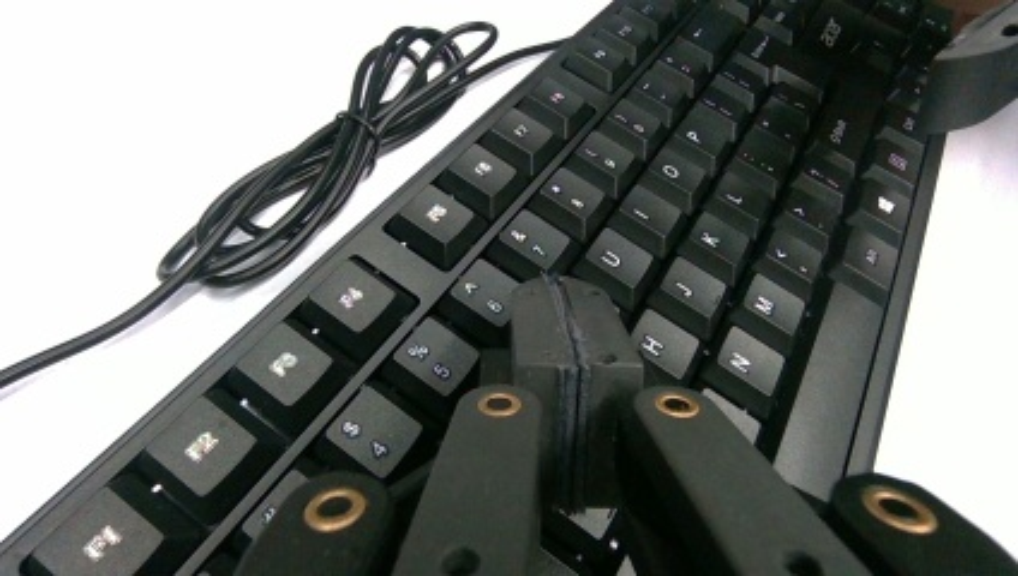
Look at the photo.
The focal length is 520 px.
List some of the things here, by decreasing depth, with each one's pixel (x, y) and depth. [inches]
black coiled cable: [402, 87], 6.9 in
black computer keyboard: [747, 183], 5.9 in

